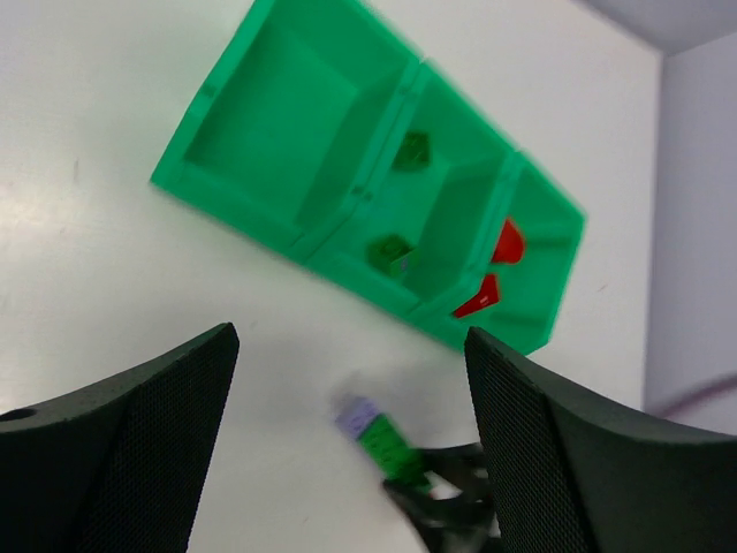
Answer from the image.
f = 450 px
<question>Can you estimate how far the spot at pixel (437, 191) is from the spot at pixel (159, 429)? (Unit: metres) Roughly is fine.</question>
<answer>0.39</answer>
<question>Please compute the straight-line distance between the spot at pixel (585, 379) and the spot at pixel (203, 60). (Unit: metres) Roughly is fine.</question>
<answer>0.57</answer>
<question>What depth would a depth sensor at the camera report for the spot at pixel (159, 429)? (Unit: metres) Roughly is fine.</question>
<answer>0.10</answer>
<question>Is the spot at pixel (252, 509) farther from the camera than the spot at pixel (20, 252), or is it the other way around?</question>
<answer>spot at pixel (252, 509)</answer>
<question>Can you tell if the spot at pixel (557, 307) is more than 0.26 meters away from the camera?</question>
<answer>Yes.</answer>
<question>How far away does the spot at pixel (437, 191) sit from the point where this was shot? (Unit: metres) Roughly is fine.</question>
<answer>0.45</answer>
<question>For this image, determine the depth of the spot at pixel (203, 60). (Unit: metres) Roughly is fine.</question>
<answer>0.34</answer>
